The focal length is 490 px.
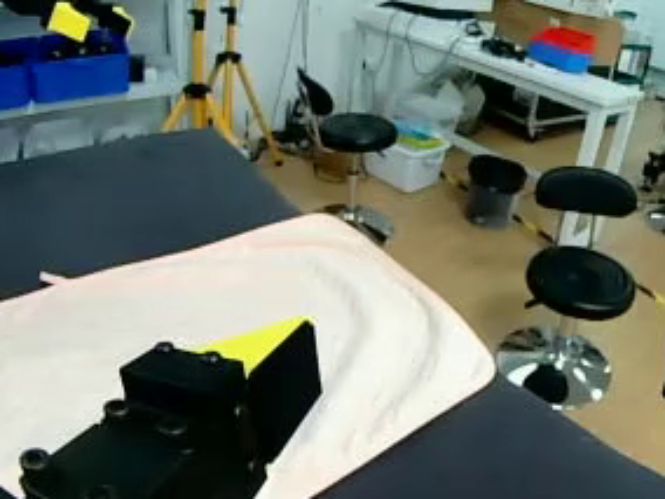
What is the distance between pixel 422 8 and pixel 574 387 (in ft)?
5.818

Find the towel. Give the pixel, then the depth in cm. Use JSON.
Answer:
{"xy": [92, 333], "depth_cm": 46.6}

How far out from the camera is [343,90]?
8.769ft

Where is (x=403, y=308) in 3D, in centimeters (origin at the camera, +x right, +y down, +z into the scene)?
(7.2, 6.1, 51.0)

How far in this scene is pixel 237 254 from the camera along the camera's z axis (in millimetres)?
575

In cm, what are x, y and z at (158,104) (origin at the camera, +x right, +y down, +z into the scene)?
(-75.1, -54.2, 189.9)

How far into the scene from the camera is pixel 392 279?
55.0cm

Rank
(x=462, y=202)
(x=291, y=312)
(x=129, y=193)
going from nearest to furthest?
(x=291, y=312) < (x=129, y=193) < (x=462, y=202)

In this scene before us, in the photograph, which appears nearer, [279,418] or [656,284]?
[279,418]

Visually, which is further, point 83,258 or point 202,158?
point 202,158

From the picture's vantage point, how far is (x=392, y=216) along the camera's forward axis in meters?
2.114

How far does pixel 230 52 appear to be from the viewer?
6.315ft

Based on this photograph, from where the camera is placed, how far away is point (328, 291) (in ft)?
1.752

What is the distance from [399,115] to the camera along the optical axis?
277.3 cm

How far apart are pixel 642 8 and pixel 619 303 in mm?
4359

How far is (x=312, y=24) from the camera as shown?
2.394 meters

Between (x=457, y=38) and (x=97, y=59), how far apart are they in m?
1.494

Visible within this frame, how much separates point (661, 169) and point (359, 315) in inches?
92.42
